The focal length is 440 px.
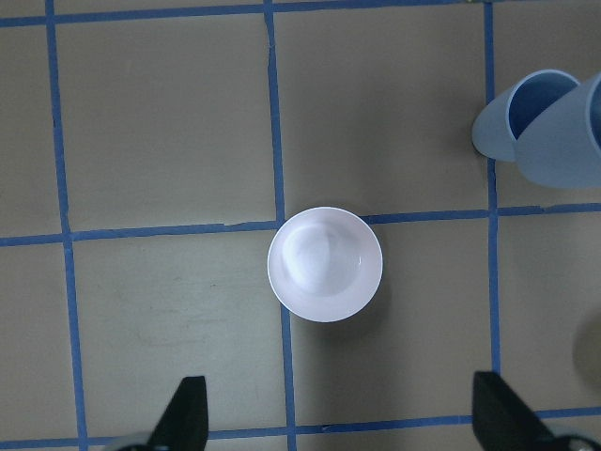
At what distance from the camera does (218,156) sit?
490 mm

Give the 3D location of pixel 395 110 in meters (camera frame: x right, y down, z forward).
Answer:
(0.097, -0.126, 0.487)

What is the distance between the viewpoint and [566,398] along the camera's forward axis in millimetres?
524

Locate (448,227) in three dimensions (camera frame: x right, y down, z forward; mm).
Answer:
(160, 4, 500)

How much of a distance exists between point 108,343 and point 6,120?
274 mm

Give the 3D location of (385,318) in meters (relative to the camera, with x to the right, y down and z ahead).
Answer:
(0.090, 0.109, 0.511)

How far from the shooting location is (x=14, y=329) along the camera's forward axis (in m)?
0.507

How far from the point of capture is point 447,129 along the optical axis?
0.489m

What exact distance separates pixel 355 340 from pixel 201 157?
0.899 ft

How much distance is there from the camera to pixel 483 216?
0.500 meters

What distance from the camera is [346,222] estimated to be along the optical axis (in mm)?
475

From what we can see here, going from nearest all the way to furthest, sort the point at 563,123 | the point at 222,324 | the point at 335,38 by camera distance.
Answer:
the point at 563,123
the point at 335,38
the point at 222,324

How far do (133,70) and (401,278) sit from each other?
0.377 meters

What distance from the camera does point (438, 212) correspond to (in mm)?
499

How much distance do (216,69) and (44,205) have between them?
9.67 inches

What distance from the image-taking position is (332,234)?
0.493m

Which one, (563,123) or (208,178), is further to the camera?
(208,178)

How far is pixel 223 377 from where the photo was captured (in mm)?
514

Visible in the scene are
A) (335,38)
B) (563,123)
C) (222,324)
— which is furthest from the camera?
(222,324)

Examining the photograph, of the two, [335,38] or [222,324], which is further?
[222,324]

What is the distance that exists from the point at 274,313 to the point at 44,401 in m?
0.293
